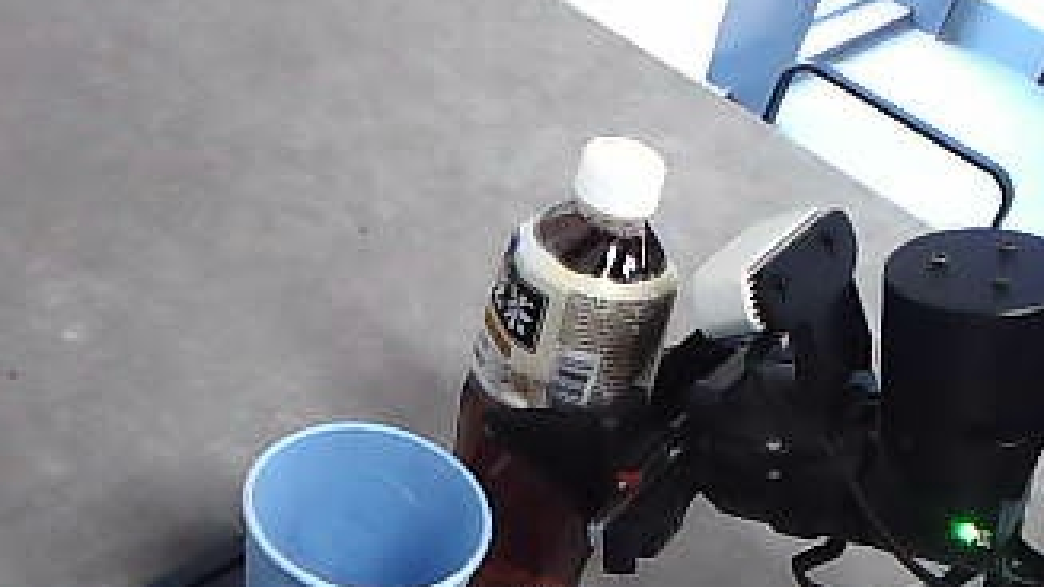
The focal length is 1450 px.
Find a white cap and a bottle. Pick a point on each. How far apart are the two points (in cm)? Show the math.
White cap: at (620, 177), depth ≈ 51.0 cm
Bottle: at (582, 288), depth ≈ 51.7 cm
Offset across the image ≈ 4.1 cm
Depth offset = 51.7 - 51.0 = 0.7 cm
Straight-line distance = √(offset across the image² + depth offset²) = √(4.1² + 0.7²) = 4.2 cm
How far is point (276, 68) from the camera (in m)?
0.939
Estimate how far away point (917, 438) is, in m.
0.493
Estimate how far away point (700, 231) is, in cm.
94.2
